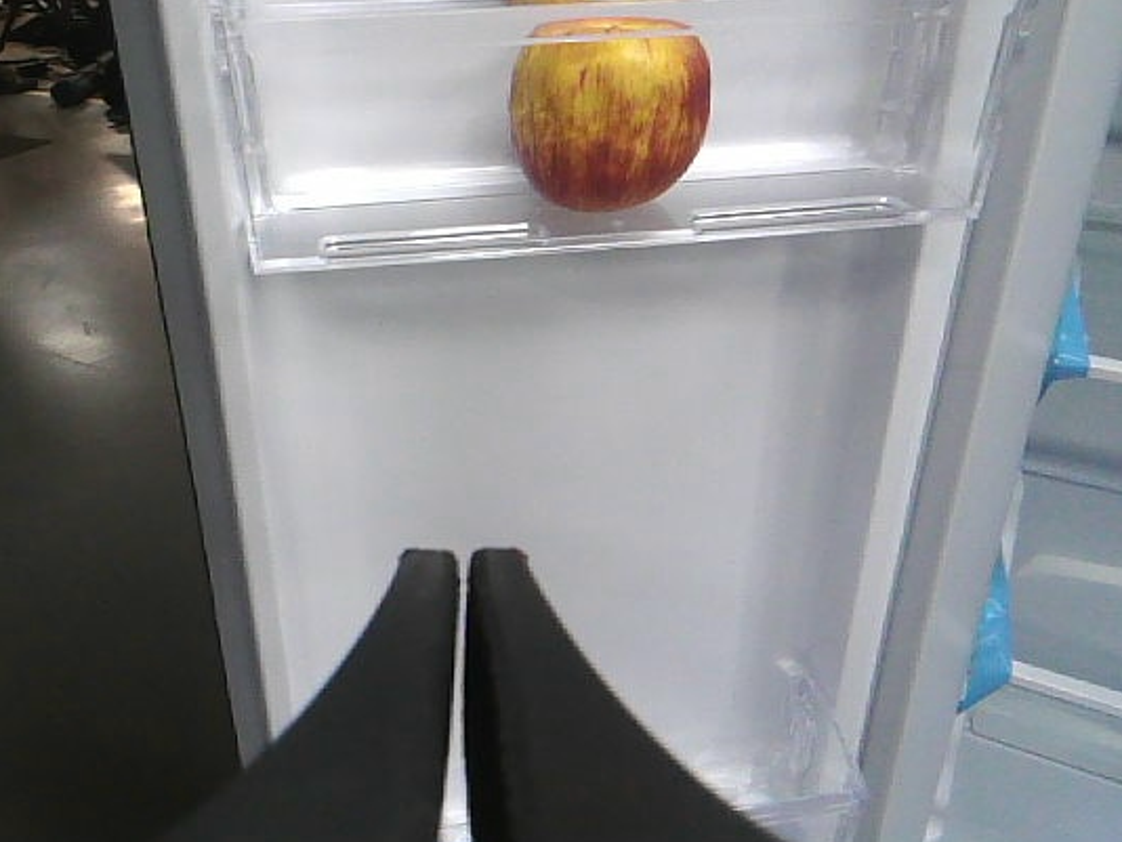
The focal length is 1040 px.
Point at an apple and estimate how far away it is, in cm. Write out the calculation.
Position in the image: (610, 114)
Edge pixels: (509, 114), (709, 114)
Size in the image = 709 − 509 = 200 px
Physical size ≈ 7.1 cm
Depth = focal length × physical size / size in the image = 1040 × 7.1 / 200 = 36.9 cm
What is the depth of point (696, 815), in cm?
6.9
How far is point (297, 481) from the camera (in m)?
0.477
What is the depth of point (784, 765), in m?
0.600
